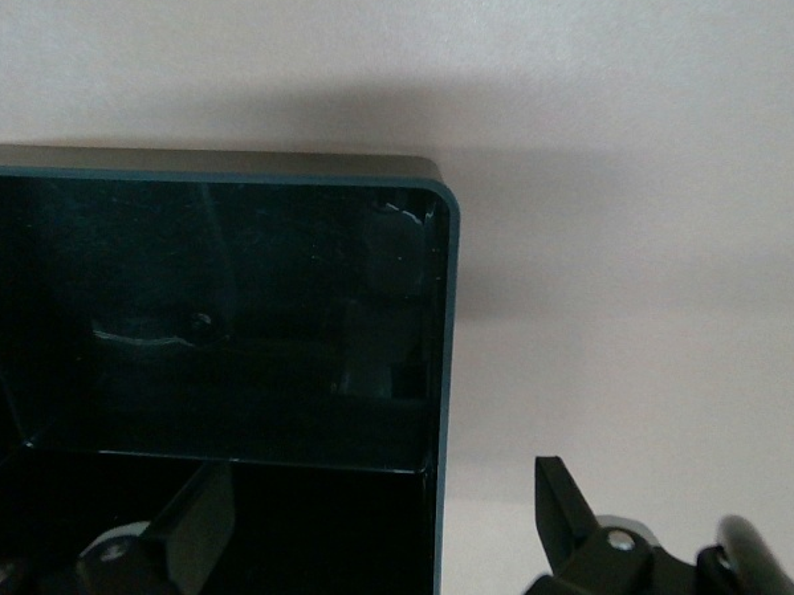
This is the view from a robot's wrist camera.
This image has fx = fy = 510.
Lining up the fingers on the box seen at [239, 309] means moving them 10.1 centimetres left and 2.2 centimetres up.
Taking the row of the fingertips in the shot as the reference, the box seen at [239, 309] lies above it.
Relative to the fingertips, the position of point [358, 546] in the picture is lower.
